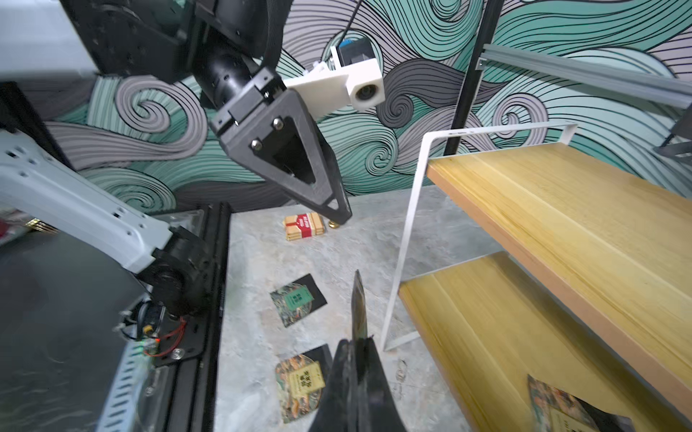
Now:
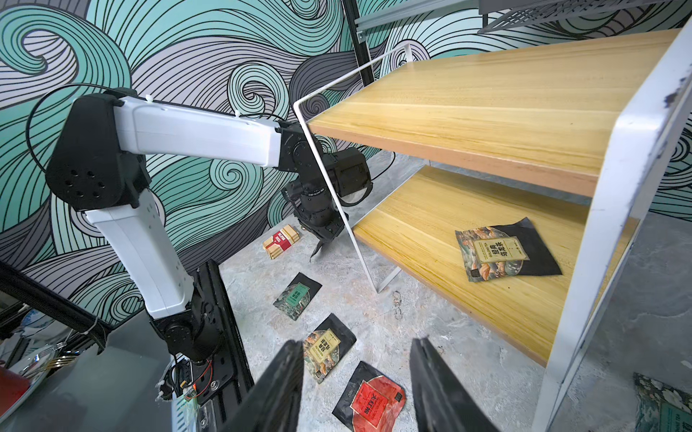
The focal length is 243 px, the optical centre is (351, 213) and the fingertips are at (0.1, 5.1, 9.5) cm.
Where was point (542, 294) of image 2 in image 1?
out of view
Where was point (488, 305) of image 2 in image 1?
out of view
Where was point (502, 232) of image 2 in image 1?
[590, 417]
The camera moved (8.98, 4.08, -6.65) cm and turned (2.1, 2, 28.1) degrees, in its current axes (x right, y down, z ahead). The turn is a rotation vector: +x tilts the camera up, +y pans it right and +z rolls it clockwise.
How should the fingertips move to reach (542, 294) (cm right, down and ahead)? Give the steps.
Match in image 1: out of view, so can't triangulate
Depth: about 23.0 cm
Right of the camera: about 18.1 cm
Down from the camera: about 7.2 cm
From the fingertips = (right, down, depth) - fingertips = (18.1, 7.2, 23.0) - (0.1, 5.1, 9.5) = (18.0, 2.1, 13.5) cm
Between the fingers? no
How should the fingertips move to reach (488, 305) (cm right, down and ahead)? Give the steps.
Match in image 1: out of view, so can't triangulate
Depth: about 24.0 cm
Right of the camera: about 13.5 cm
Down from the camera: about 8.5 cm
From the fingertips = (right, down, depth) - fingertips = (13.5, 8.5, 24.0) - (0.1, 5.1, 9.5) = (13.4, 3.4, 14.5) cm
Between the fingers? no
